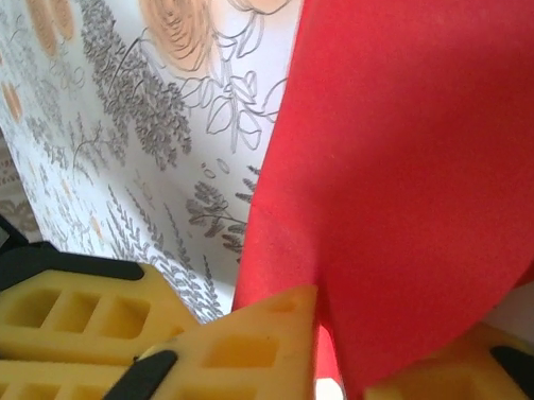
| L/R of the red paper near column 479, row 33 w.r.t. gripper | right |
